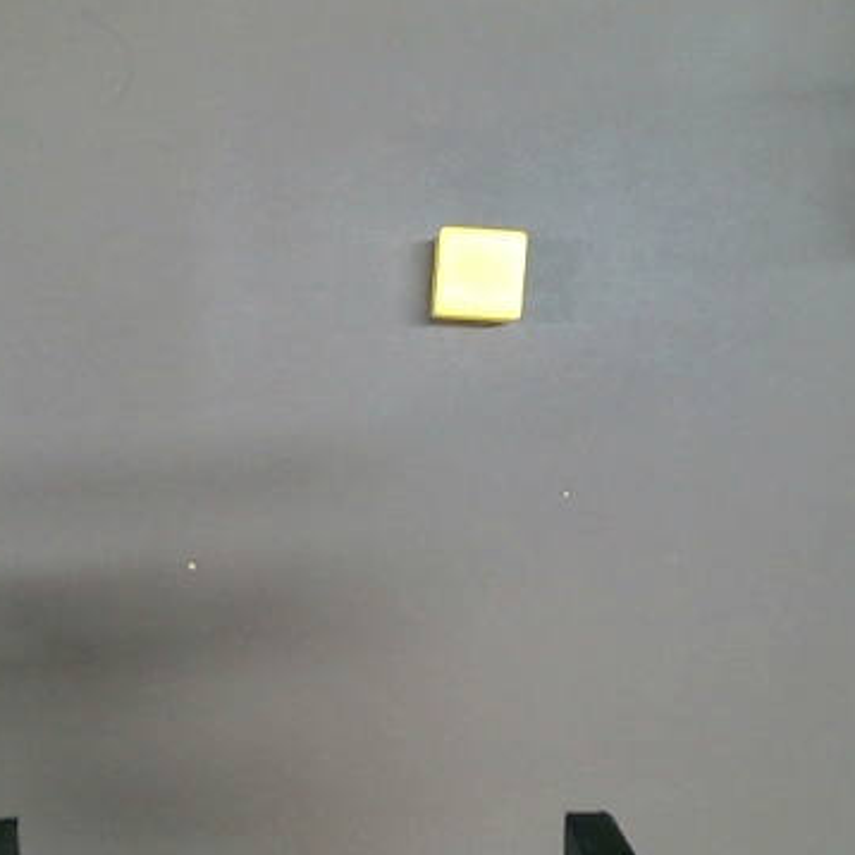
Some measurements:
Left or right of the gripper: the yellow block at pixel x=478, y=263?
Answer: Right.
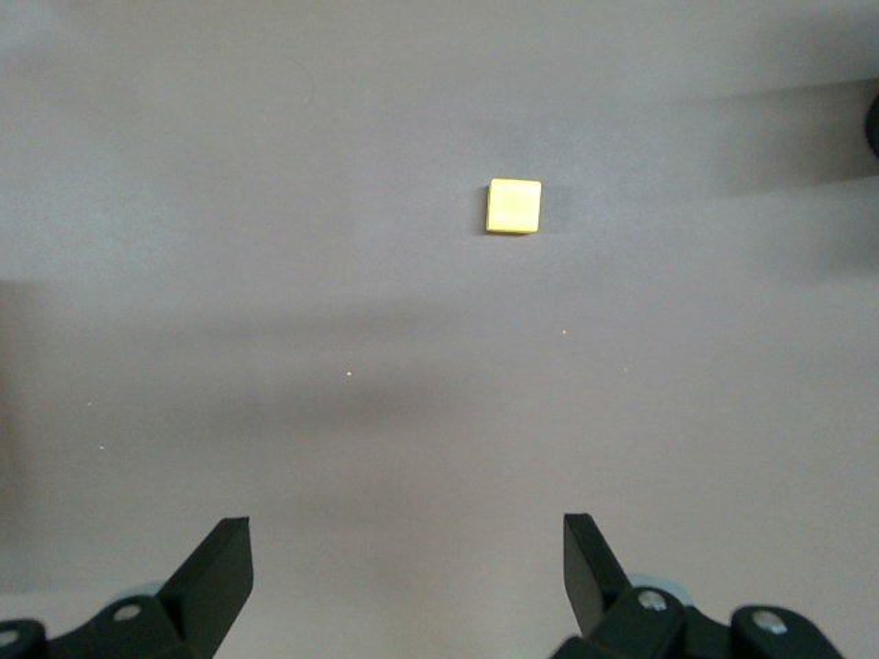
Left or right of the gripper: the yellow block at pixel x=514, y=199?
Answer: Right.
